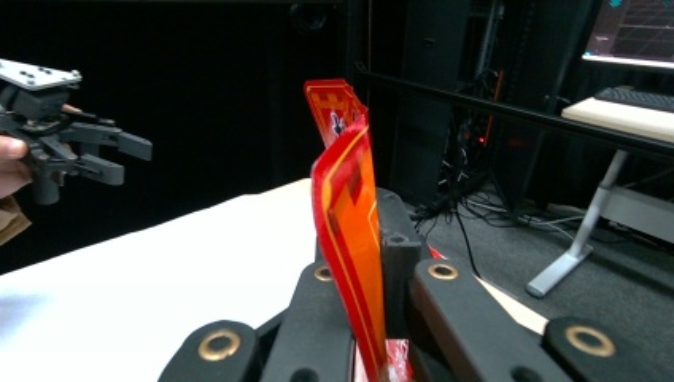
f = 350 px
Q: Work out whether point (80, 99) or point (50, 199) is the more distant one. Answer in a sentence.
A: That would be point (80, 99).
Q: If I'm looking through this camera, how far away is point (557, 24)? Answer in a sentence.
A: The camera is 141 centimetres from point (557, 24).
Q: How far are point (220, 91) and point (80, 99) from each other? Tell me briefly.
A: Estimated: 45 centimetres.
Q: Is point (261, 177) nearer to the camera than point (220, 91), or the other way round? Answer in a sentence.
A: Point (220, 91) is closer.
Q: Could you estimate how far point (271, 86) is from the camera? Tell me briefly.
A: 147 centimetres.
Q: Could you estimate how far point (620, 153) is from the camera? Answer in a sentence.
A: Point (620, 153) sits about 132 centimetres away.
